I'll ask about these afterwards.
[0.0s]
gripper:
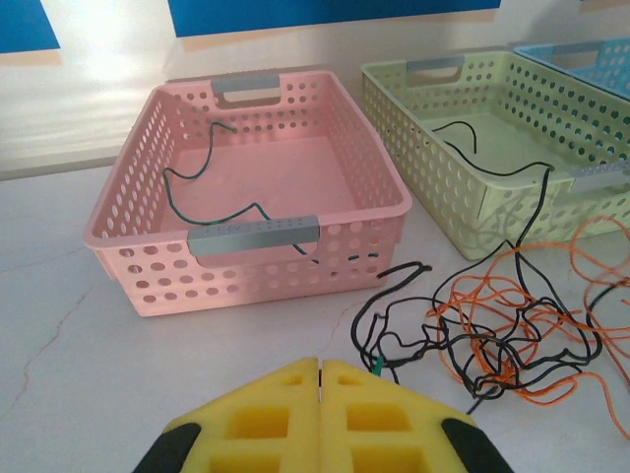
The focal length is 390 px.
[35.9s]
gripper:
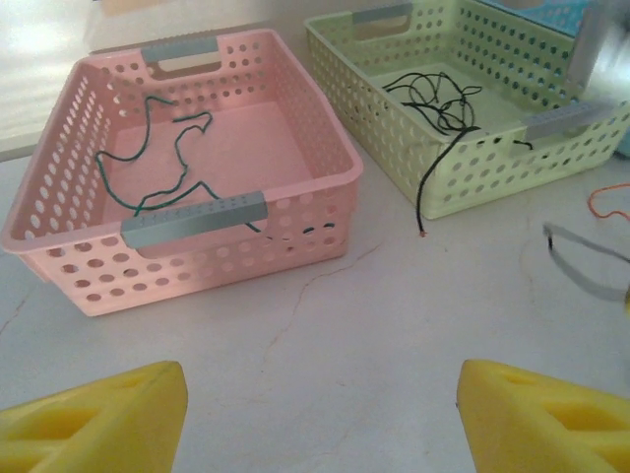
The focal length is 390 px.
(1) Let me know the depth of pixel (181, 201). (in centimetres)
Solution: About 34.6 centimetres
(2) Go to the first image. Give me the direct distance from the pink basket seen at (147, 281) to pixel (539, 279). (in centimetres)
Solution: About 29.4 centimetres
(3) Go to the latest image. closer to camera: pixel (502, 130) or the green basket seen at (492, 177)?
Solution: Pixel (502, 130)
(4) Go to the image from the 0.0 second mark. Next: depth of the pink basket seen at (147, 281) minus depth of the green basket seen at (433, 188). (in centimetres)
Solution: About -9.2 centimetres
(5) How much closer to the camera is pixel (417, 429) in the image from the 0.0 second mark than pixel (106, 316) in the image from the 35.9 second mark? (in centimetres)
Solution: 20.8 centimetres
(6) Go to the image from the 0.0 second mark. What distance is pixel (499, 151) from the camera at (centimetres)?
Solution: About 45.9 centimetres
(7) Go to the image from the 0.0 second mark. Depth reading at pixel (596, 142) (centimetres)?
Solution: About 39.7 centimetres
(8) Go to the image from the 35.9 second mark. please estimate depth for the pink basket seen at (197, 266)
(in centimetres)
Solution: About 25.5 centimetres
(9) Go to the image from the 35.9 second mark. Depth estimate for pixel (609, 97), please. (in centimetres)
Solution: About 27.2 centimetres
